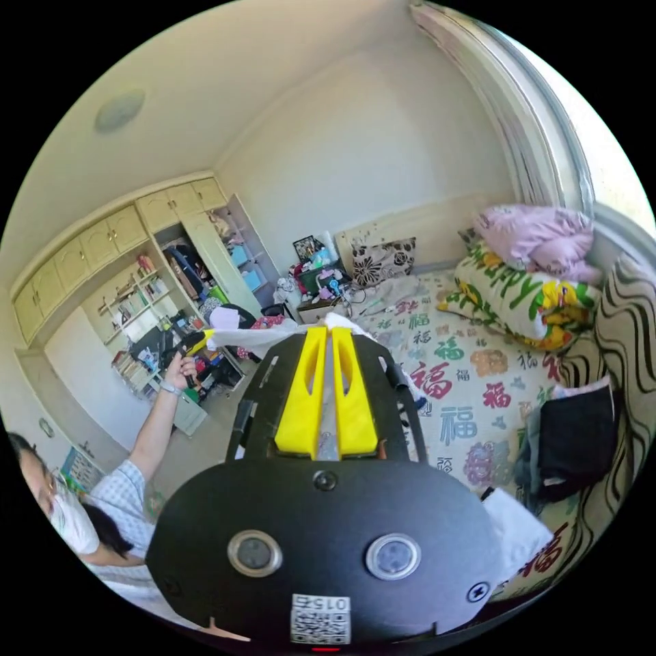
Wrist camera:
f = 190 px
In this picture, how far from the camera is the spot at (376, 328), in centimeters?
approximately 136.3 centimeters
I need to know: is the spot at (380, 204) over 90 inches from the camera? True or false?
false
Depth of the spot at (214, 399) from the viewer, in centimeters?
approximately 238.3 centimeters
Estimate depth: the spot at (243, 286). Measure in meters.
approximately 2.597 meters
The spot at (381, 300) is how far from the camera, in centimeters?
approximately 157.8 centimeters
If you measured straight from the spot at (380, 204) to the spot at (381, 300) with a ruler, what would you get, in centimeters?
approximately 102.6 centimeters
